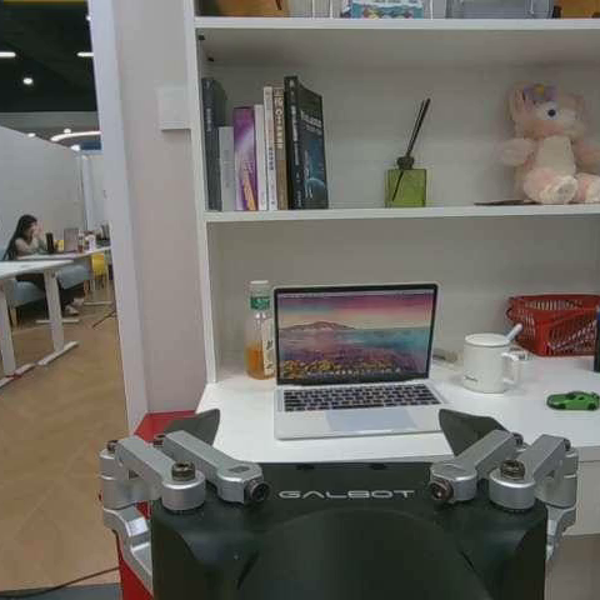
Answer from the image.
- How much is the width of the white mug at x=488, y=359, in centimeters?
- 9.9 cm
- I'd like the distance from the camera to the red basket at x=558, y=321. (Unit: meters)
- 1.073 m
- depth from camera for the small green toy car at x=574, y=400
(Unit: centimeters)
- 82.0 cm
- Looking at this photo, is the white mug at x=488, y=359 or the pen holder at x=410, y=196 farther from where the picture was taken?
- The pen holder
